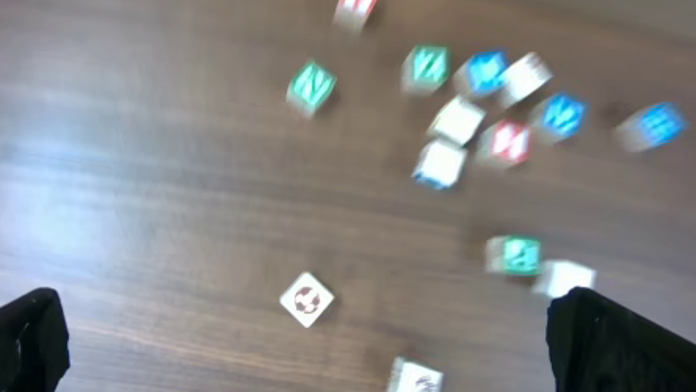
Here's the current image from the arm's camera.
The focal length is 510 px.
The span of the plain pale cube located at <456, 124> from edge to edge is 36 mm.
